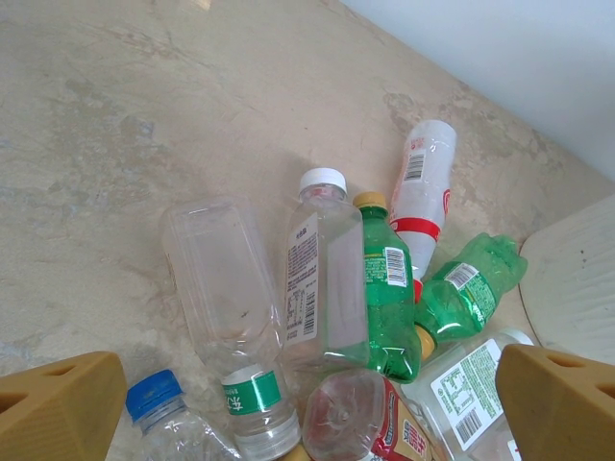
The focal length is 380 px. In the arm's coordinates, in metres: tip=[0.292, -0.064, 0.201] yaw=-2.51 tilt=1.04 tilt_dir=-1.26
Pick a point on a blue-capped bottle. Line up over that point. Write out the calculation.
Blue-capped bottle: pixel (176, 434)
Spot straight below the gripper: (178, 401)
Error right in the image ≈ 0.001 m
Error up in the image ≈ -0.017 m
Image right, in the arm's axes = (cos(yaw), sin(yaw)) = (cos(-2.51), sin(-2.51)) = (-0.807, -0.590)
Image up, in the arm's axes = (-sin(yaw), cos(yaw)) = (0.590, -0.807)
Move = error right × image right + error up × image up = 0.001 × (-0.807, -0.590) + (-0.017) × (0.590, -0.807) = (-0.011, 0.013) m
New position = tip + move = (0.292, -0.064) + (-0.011, 0.013) = (0.281, -0.051) m
Distance to move = √((-0.011)² + 0.013²) = 0.017 m
Lined up already (within 0.02 m)? 0.017 < 0.02, so yes
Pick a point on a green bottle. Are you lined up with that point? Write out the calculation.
Green bottle: pixel (394, 338)
Spot straight below the gripper: (178, 401)
Error right in the image ≈ 0.140 m
Error up in the image ≈ 0.046 m
Image right, in the arm's axes = (cos(yaw), sin(yaw)) = (cos(-2.51), sin(-2.51)) = (-0.807, -0.590)
Image up, in the arm's axes = (-sin(yaw), cos(yaw)) = (0.590, -0.807)
Move = error right × image right + error up × image up = 0.140 × (-0.807, -0.590) + 0.046 × (0.590, -0.807) = (-0.086, -0.120) m
New position = tip + move = (0.292, -0.064) + (-0.086, -0.120) = (0.206, -0.184) m
Distance to move = √((-0.086)² + (-0.120)²) = 0.148 m
Lined up (within 0.02 m)? 0.148 ≥ 0.02, so no
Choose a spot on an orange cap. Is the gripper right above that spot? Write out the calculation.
Orange cap: pixel (366, 199)
Spot straight below the gripper: (178, 401)
Error right in the image ≈ 0.134 m
Error up in the image ≈ 0.170 m
Image right, in the arm's axes = (cos(yaw), sin(yaw)) = (cos(-2.51), sin(-2.51)) = (-0.807, -0.590)
Image up, in the arm's axes = (-sin(yaw), cos(yaw)) = (0.590, -0.807)
Move = error right × image right + error up × image up = 0.134 × (-0.807, -0.590) + 0.170 × (0.590, -0.807) = (-0.008, -0.216) m
New position = tip + move = (0.292, -0.064) + (-0.008, -0.216) = (0.284, -0.280) m
Distance to move = √((-0.008)² + (-0.216)²) = 0.216 m
Lined up (within 0.02 m)? 0.216 ≥ 0.02, so no
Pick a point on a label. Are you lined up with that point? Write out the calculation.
Label: pixel (466, 394)
Spot straight below the gripper: (178, 401)
Error right in the image ≈ 0.221 m
Error up in the image ≈ 0.013 m
Image right, in the arm's axes = (cos(yaw), sin(yaw)) = (cos(-2.51), sin(-2.51)) = (-0.807, -0.590)
Image up, in the arm's axes = (-sin(yaw), cos(yaw)) = (0.590, -0.807)
Move = error right × image right + error up × image up = 0.221 × (-0.807, -0.590) + 0.013 × (0.590, -0.807) = (-0.171, -0.141) m
New position = tip + move = (0.292, -0.064) + (-0.171, -0.141) = (0.121, -0.205) m
Distance to move = √((-0.171)² + (-0.141)²) = 0.222 m
Lined up (within 0.02 m)? 0.222 ≥ 0.02, so no
